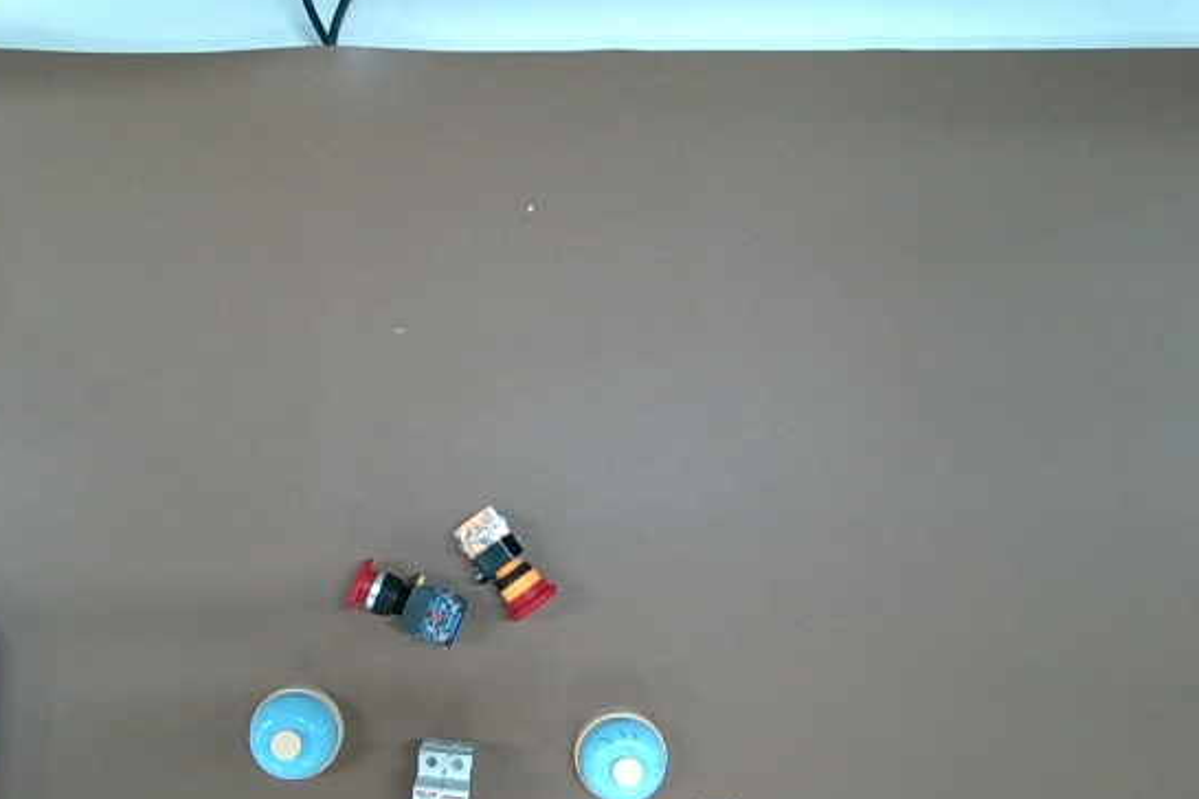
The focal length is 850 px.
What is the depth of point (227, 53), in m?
0.607
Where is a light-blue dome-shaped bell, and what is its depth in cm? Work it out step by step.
Position in the image: (299, 727)
Edge pixels: (297, 685), (297, 778)
Apparent size = 778 - 685 = 93 px
Actual size ≈ 6.1 cm
Depth = focal length · actual size / apparent size = 850 · 6.1 / 93 = 55.8 cm
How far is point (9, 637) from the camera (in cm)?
60.4
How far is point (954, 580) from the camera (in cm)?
60.3
